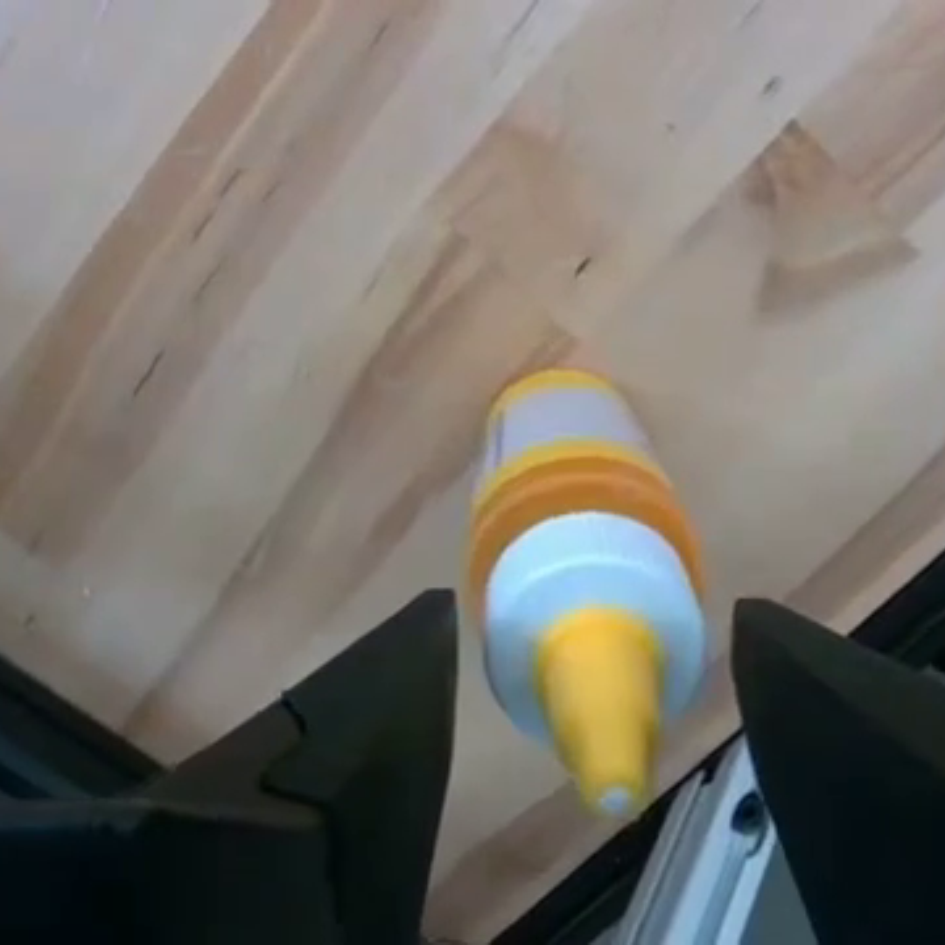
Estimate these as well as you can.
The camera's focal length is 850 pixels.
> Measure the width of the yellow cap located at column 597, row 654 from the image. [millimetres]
Around 12 millimetres.
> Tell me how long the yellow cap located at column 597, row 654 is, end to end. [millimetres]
Around 22 millimetres.
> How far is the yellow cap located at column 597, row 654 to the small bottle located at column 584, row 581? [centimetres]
Around 1.0 centimetres.
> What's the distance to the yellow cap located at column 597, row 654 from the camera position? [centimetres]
Around 9.3 centimetres.
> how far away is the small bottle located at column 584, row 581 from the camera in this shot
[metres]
Around 0.099 metres.
